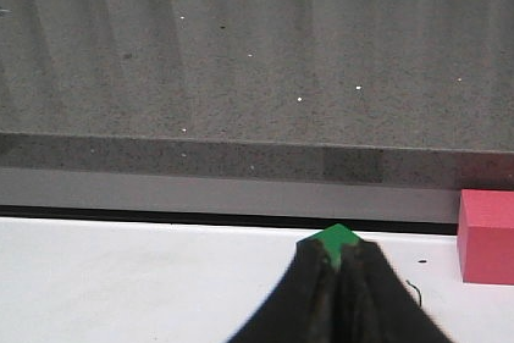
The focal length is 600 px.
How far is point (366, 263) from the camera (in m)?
0.111
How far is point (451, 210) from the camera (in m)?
0.582
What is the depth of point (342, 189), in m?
0.583
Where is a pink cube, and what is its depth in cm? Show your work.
Position in the image: (497, 220)
Endpoints: (496, 283), (501, 192)
Apparent span = sqrt((501 - 496)^2 + (283 - 192)^2) = 91 px
Actual span ≈ 8.1 cm
Distance = focal length * actual span / apparent span = 600 * 8.1 / 91 = 53.4 cm
